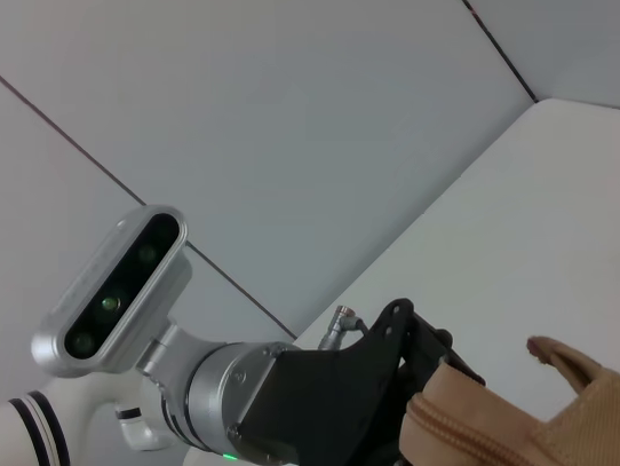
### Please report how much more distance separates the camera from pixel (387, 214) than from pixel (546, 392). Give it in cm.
31.3

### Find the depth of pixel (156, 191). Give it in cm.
73.5

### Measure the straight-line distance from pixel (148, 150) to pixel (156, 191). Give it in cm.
4.5

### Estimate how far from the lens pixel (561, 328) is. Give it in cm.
53.8

